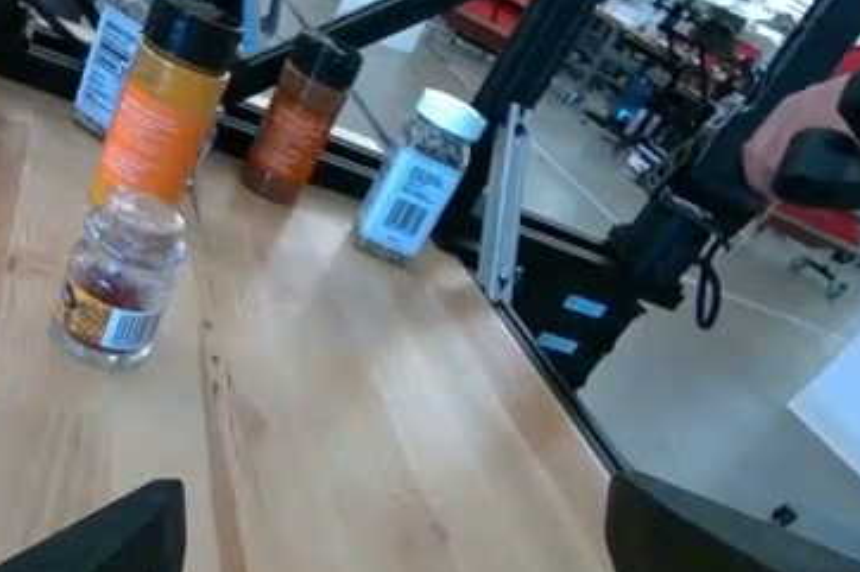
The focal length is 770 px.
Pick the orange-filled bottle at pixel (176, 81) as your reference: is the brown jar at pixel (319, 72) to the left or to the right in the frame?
Right
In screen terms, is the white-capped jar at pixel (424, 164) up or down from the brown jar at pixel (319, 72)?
Down
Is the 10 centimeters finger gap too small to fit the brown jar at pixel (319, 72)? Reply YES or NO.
NO
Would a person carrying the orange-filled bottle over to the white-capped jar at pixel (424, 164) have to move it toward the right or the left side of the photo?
Right
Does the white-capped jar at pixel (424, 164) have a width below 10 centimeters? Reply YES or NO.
YES
